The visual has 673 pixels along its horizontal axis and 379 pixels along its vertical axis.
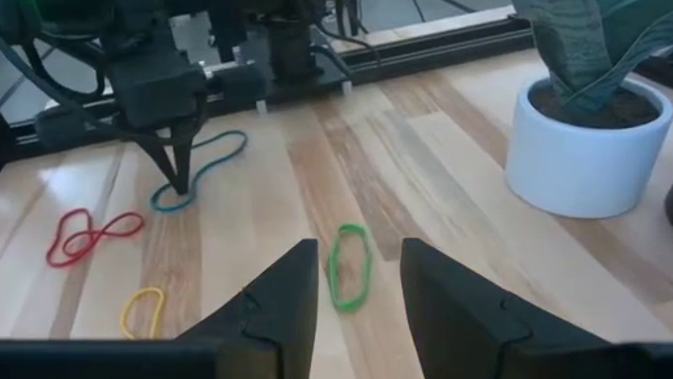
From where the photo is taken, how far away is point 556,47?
0.912ft

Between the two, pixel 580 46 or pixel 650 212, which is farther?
pixel 650 212

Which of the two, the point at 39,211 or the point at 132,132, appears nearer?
the point at 132,132

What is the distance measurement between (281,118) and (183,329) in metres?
0.282

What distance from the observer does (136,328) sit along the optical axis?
28.0 centimetres

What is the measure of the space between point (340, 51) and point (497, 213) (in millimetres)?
350

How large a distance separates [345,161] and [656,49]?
24.5 cm

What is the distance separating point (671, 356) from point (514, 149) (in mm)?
326

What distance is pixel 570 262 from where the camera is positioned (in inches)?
11.35

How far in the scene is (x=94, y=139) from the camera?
0.492 metres

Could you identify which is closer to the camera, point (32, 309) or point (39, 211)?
point (32, 309)

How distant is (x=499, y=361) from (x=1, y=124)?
0.577m

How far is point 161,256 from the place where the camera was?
1.091ft

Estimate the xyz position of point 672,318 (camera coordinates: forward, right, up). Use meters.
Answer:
(0.249, 0.192, -0.074)

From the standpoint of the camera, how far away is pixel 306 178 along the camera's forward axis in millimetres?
394

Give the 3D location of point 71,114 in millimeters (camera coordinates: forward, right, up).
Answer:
(318, -205, 58)

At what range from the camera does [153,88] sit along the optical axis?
28.8cm

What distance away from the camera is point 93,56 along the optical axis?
0.996ft

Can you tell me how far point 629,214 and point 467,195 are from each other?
0.372 feet

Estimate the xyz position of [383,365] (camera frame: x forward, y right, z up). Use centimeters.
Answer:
(24.4, 2.7, -10.0)

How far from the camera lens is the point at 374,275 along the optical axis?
29.7 centimetres

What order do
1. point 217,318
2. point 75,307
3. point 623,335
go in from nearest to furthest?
point 217,318 < point 623,335 < point 75,307

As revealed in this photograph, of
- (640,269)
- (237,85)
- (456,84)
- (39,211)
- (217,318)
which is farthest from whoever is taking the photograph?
(456,84)
